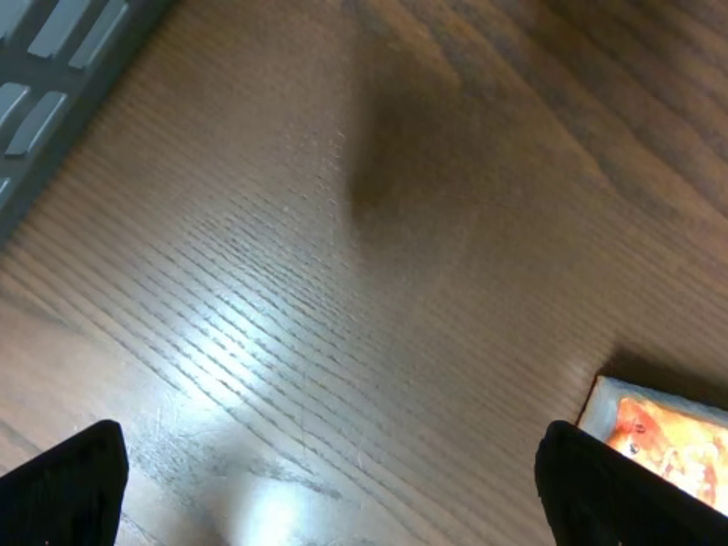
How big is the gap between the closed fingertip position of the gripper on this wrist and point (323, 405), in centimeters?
13.5

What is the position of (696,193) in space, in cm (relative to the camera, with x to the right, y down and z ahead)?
(13.7, -3.3, 21.3)

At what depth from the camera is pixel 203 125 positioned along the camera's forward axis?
0.20 meters

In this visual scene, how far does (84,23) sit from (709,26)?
228 mm

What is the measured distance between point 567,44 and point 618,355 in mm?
133

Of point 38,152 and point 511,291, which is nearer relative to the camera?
point 38,152

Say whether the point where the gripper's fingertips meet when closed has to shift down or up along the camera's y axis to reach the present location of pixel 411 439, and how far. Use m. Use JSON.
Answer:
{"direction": "down", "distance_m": 0.043}

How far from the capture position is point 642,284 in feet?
0.72

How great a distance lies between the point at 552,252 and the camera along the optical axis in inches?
8.52

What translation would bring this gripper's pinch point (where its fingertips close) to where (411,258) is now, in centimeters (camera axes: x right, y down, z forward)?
(2.8, -4.0, 12.1)

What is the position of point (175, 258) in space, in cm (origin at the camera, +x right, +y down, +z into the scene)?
(-8.4, -0.6, 21.4)

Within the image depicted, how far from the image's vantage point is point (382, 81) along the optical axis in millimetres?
203

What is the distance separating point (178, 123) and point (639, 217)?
0.651 ft

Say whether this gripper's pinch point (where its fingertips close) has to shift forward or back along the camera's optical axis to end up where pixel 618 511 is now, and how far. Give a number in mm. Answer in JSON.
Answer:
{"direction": "back", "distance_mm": 21}

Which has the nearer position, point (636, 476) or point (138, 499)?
point (636, 476)

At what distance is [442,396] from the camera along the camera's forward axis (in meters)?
0.23

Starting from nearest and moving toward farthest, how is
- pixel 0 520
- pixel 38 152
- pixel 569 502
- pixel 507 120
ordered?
pixel 0 520 < pixel 569 502 < pixel 38 152 < pixel 507 120

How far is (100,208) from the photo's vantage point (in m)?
0.21

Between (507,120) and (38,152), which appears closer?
(38,152)

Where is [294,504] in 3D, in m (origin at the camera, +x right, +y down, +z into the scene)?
(-0.034, 0.112, 0.236)

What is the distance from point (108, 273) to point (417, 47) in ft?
0.54

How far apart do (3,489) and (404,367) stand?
0.575 ft

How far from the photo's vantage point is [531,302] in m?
0.22

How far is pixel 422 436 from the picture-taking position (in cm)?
23.0

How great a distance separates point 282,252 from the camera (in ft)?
0.70

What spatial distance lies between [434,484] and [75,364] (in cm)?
17.9

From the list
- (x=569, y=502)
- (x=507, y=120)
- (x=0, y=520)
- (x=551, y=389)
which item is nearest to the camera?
(x=0, y=520)
